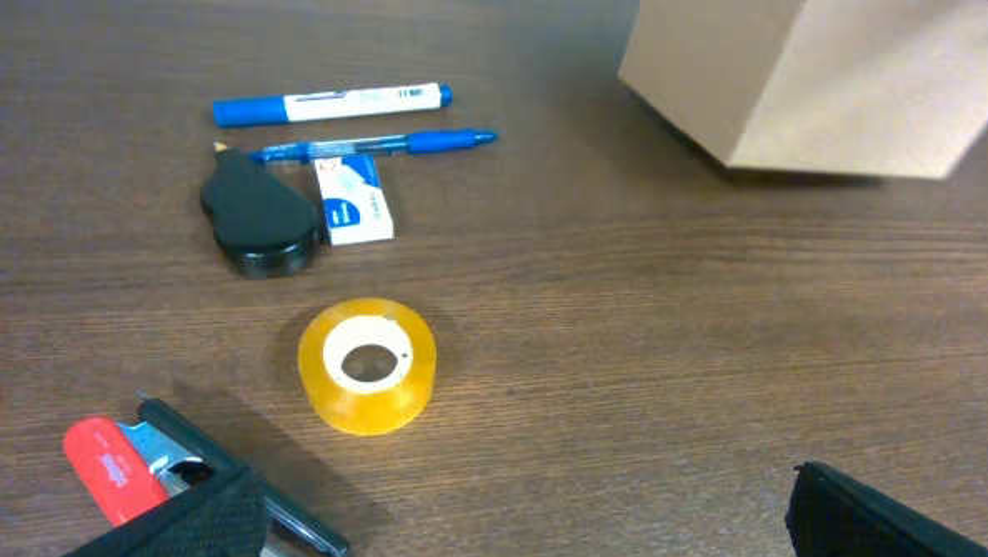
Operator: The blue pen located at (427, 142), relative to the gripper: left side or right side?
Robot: Left
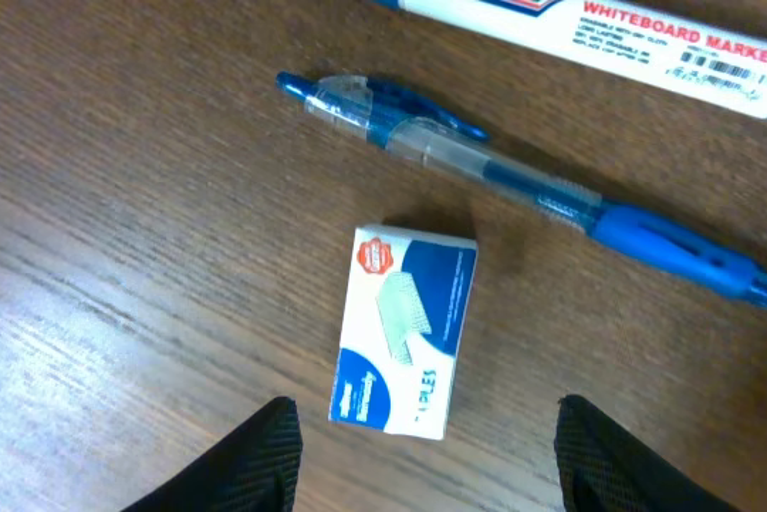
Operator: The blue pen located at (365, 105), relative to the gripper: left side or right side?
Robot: Left
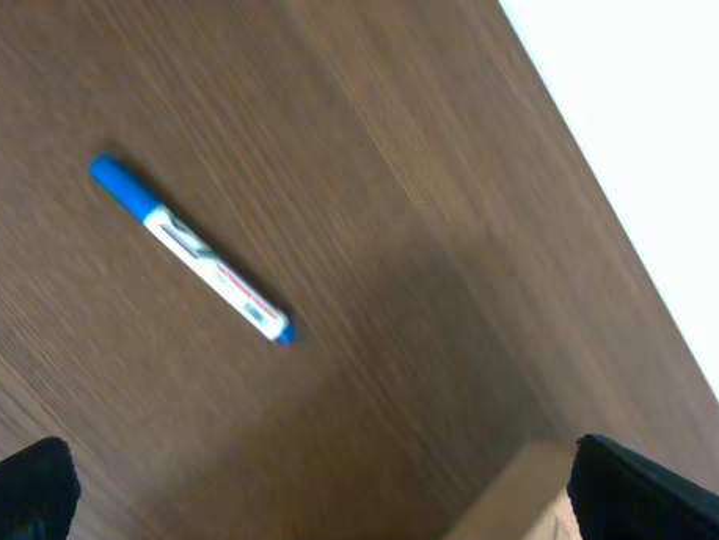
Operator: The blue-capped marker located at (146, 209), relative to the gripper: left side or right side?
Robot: Left
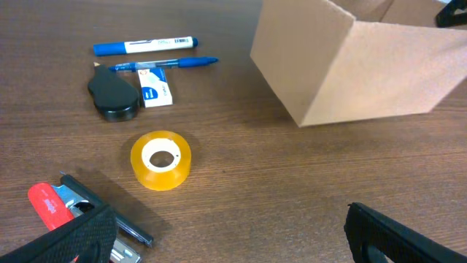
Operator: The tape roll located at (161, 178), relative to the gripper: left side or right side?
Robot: Left
